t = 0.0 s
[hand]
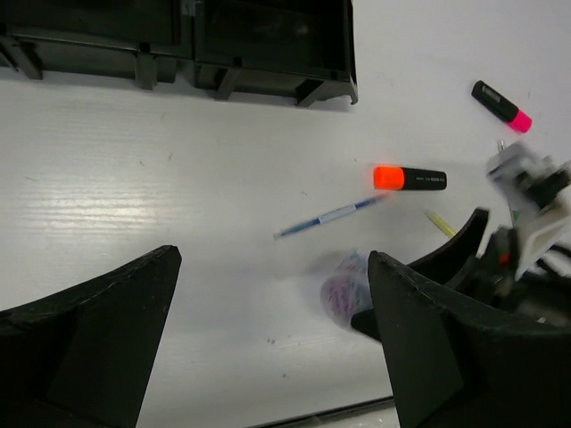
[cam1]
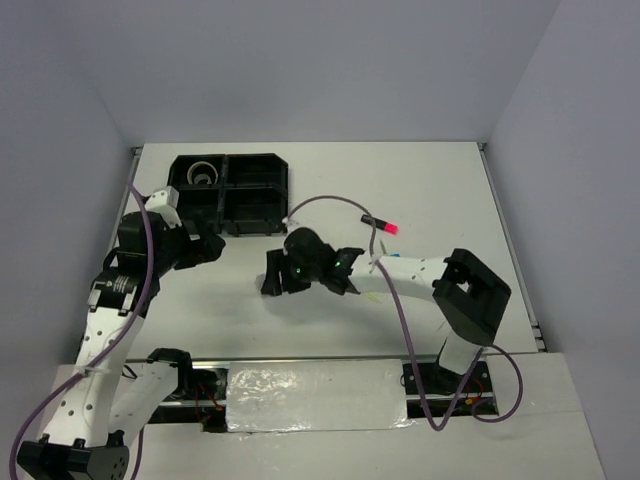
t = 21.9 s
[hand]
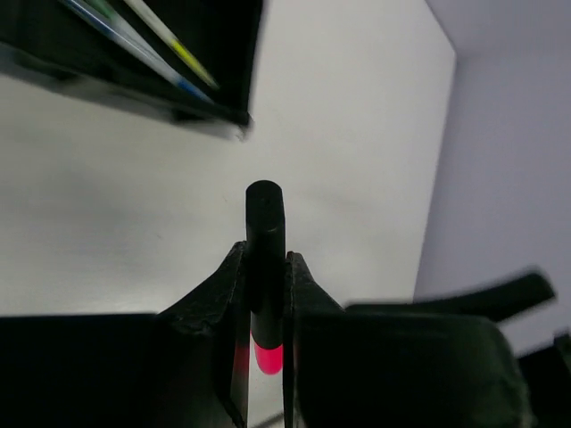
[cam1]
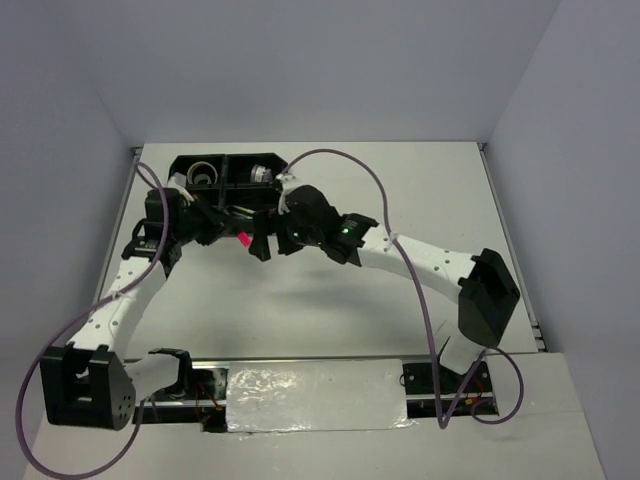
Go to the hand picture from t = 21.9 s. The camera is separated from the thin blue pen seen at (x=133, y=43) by 25.2 centimetres.
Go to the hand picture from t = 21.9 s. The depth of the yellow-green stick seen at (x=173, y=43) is 27.7 centimetres.
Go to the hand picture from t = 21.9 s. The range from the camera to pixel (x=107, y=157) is 26.2 centimetres.
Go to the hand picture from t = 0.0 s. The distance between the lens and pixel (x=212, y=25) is 35.5 centimetres.
